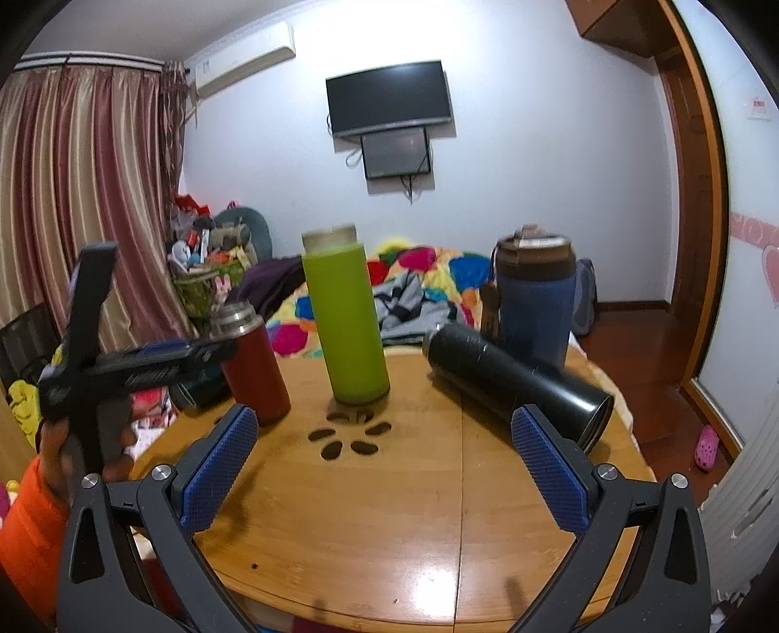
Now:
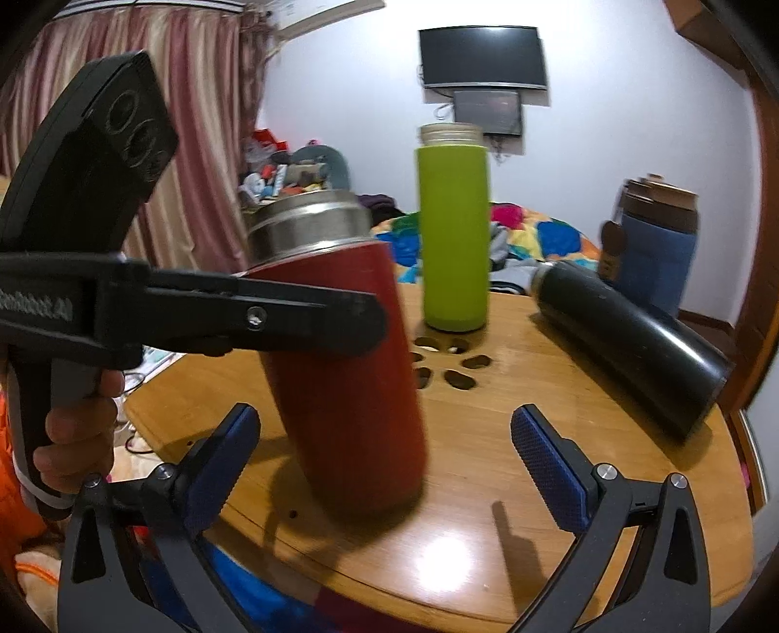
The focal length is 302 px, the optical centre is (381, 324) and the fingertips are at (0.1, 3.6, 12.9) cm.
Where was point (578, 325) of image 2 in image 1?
[465, 382]
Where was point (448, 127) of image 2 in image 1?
[328, 232]
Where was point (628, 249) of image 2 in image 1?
[504, 308]
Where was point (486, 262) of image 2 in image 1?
[375, 343]
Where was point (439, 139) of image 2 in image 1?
[320, 246]
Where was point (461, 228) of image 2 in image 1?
[348, 322]
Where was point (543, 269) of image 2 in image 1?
[431, 334]
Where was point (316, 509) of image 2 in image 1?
[274, 560]
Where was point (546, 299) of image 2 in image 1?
[435, 362]
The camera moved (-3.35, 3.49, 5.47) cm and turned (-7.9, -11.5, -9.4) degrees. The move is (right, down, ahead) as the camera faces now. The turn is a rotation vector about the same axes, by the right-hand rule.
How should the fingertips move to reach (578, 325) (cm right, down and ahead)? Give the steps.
Same point in image 1: (465, 382)
Lens distortion: too large to triangulate
Depth by eye ≈ 20.7 cm
Right of the camera ≈ 16.0 cm
Down from the camera ≈ 0.1 cm
From the fingertips = (right, down, depth) - fingertips = (16.0, 0.1, 20.7) - (0.1, 3.6, 12.9) = (15.9, -3.5, 7.8) cm
Would closing now pinch that exact spot? no
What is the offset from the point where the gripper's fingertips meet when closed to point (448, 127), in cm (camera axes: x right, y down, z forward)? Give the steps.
Same point in image 1: (328, 232)
Lens distortion: too large to triangulate
Depth by eye ≈ 19.5 cm
Right of the camera ≈ 5.3 cm
Down from the camera ≈ -15.3 cm
From the fingertips = (right, down, depth) - fingertips = (5.3, -15.3, 19.5) - (0.1, 3.6, 12.9) = (5.2, -18.9, 6.6) cm
Would closing now pinch that exact spot? no
